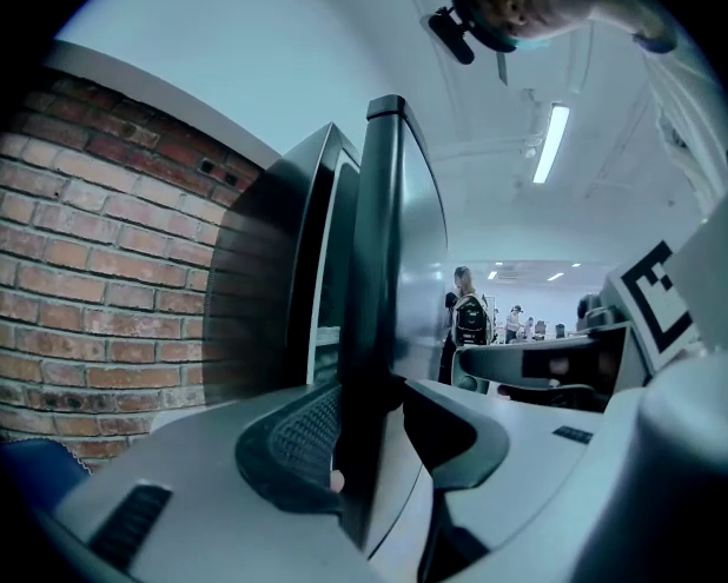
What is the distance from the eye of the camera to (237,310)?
166 mm

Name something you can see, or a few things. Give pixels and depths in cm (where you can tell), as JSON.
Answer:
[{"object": "fridge door", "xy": [375, 259], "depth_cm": 9.5}, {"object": "brick wall", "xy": [97, 283]}]

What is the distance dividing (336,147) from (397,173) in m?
0.10

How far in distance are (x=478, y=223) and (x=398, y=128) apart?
3.52 meters

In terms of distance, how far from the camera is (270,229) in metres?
0.15

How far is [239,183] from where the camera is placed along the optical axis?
41.2cm

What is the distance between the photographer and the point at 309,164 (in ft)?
0.46

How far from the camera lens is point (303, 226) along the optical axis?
0.13 metres

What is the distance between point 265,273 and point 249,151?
0.47 meters

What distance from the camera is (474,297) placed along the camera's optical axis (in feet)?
4.56

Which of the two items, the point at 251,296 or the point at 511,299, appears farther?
the point at 511,299

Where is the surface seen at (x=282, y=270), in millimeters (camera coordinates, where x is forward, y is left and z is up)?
(134, 65, 17)

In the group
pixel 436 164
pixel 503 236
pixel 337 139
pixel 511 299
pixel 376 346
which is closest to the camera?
pixel 376 346

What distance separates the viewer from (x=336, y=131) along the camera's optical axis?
14.4 centimetres

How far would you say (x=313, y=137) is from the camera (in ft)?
0.49

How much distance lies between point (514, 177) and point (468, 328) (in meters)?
2.31

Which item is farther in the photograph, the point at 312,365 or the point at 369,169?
the point at 312,365

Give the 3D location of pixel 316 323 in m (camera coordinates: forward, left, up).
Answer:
(0.140, 0.039, -0.026)
